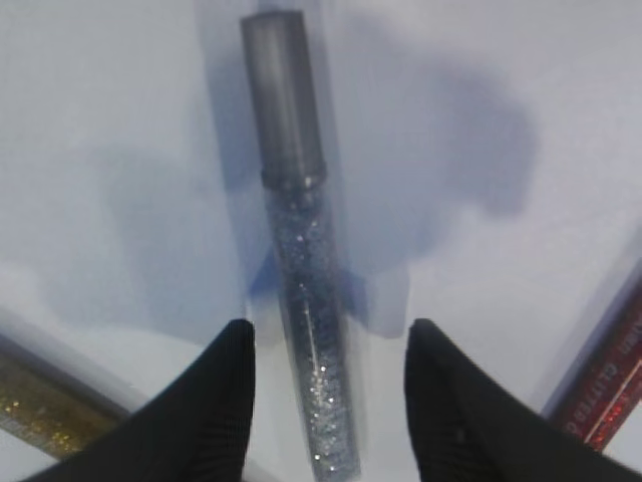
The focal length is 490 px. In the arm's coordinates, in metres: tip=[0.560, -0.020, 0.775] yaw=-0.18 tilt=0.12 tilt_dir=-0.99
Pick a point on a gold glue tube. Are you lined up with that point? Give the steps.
Gold glue tube: at (35, 407)
Going straight down, the gripper lands at: (330, 352)
Gap right in the picture ≈ -0.070 m
Gap up in the picture ≈ -0.009 m
Picture right, in the arm's axes = (cos(yaw), sin(yaw)) = (cos(-0.18), sin(-0.18)) = (0.984, -0.179)
Picture up, in the arm's axes = (-sin(yaw), cos(yaw)) = (0.179, 0.984)
Move = gap right * picture right + gap up * picture up = -0.070 * (0.984, -0.179) + (-0.009) * (0.179, 0.984) = (-0.070, 0.004) m
New position = tip + move = (0.560, -0.020) + (-0.070, 0.004) = (0.490, -0.016) m
Distance to move = sqrt((-0.070)^2 + 0.004^2) = 0.070 m
Lined up (within 0.02 m)? 0.070 >= 0.02, so no
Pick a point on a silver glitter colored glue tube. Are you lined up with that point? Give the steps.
Silver glitter colored glue tube: at (293, 211)
Going straight down, the gripper lands at: (330, 352)
Gap right in the picture ≈ -0.009 m
Gap up in the picture ≈ 0.038 m
Picture right, in the arm's axes = (cos(yaw), sin(yaw)) = (cos(-0.18), sin(-0.18)) = (0.984, -0.179)
Picture up, in the arm's axes = (-sin(yaw), cos(yaw)) = (0.179, 0.984)
Move = gap right * picture right + gap up * picture up = -0.009 * (0.984, -0.179) + 0.038 * (0.179, 0.984) = (-0.002, 0.039) m
New position = tip + move = (0.560, -0.020) + (-0.002, 0.039) = (0.558, 0.019) m
Distance to move = sqrt((-0.002)^2 + 0.039^2) = 0.039 m
Lined up (within 0.02 m)? 0.039 >= 0.02, so no
